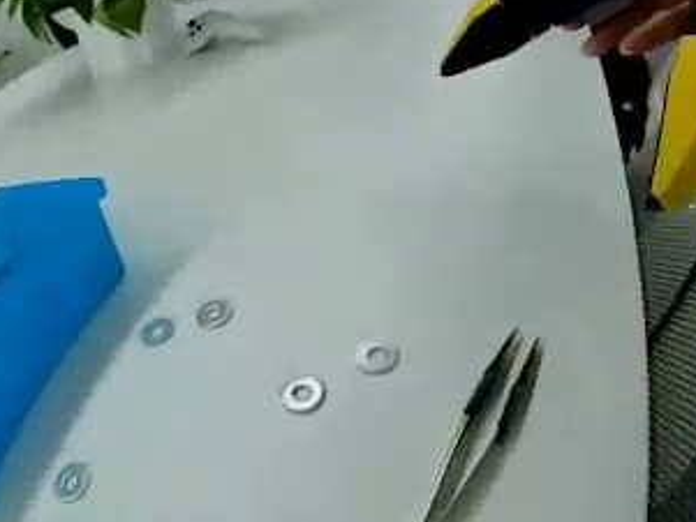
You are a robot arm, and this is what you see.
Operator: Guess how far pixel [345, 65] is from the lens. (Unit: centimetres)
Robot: ~46.9 centimetres
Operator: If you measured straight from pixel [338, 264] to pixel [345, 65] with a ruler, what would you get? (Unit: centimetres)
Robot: ~31.5 centimetres
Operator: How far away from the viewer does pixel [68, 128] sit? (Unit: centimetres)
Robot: ~45.6 centimetres
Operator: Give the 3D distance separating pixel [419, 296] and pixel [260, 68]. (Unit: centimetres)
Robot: ~38.5 centimetres
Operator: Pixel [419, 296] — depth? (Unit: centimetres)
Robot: ~20.7 centimetres
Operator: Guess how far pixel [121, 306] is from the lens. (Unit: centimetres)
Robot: ~22.2 centimetres
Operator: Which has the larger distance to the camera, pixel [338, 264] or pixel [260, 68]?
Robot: pixel [260, 68]
